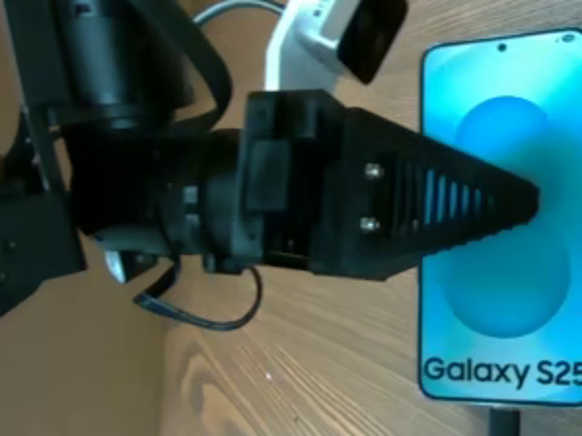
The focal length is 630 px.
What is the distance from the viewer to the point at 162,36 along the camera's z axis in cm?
28.8

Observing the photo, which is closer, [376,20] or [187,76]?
[376,20]

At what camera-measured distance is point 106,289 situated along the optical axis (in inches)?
35.73

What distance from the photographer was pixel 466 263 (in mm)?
240

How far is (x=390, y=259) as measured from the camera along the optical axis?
237 millimetres

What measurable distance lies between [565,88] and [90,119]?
19.7cm

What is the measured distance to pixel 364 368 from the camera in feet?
1.340

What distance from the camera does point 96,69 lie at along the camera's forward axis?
11.11 inches

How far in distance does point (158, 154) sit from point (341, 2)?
0.101m

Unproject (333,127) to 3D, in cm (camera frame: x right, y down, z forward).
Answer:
(1.7, -3.3, 23.9)

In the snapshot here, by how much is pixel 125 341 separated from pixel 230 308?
311 millimetres

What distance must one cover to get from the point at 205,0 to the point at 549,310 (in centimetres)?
74.1

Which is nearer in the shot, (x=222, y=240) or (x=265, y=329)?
(x=222, y=240)

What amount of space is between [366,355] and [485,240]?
190 millimetres

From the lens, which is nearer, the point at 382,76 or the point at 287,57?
the point at 287,57

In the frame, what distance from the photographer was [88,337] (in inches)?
35.61

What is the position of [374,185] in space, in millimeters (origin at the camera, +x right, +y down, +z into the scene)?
(32, -12, 238)

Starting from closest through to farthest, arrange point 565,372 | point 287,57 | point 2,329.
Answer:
point 565,372
point 287,57
point 2,329

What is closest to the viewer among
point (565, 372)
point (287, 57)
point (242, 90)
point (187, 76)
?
point (565, 372)

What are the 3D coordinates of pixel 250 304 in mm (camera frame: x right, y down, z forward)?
(-36, 83, 618)

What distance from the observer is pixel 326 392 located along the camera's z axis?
457 mm

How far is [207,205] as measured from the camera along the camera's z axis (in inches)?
10.64
